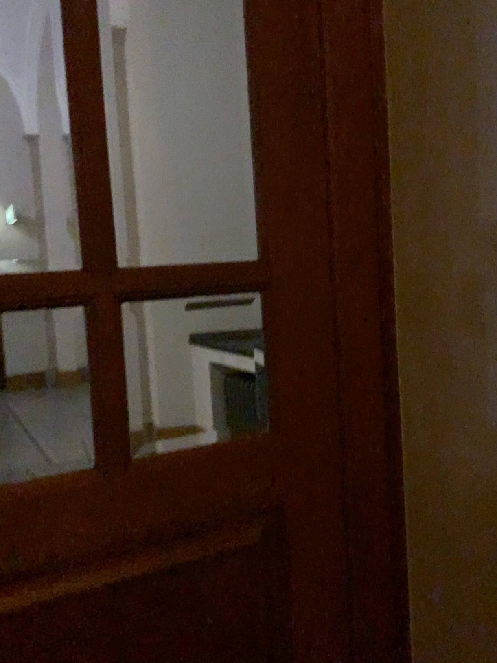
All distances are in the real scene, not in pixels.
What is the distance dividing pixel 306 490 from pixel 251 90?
0.86m

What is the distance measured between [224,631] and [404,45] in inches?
50.5

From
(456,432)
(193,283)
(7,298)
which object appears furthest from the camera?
(456,432)

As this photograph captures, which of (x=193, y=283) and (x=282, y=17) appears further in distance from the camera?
(x=282, y=17)

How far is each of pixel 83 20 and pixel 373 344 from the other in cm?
89

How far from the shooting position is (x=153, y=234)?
493 centimetres

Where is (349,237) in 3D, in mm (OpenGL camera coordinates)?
(223, 209, -1430)

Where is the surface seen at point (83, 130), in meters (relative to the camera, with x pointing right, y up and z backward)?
(-0.30, 0.36, -1.16)

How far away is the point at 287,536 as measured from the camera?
1.43m

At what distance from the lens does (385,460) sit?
1505 mm

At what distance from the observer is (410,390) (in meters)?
1.46

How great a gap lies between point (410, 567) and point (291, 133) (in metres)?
1.02

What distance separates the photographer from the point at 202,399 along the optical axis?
16.1ft

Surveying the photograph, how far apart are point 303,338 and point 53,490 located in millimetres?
587

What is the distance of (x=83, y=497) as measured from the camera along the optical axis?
1.22m

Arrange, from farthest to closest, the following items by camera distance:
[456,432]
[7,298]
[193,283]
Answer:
1. [456,432]
2. [193,283]
3. [7,298]

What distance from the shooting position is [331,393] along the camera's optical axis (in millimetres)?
1441

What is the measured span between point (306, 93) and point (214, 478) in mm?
835

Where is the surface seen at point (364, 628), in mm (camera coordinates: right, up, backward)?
(265, -676, -1508)

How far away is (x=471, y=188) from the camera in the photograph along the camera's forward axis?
1227 millimetres

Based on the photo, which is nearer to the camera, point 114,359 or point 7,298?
point 7,298

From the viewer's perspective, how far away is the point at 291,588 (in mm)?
1440

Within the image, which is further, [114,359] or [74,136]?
[114,359]
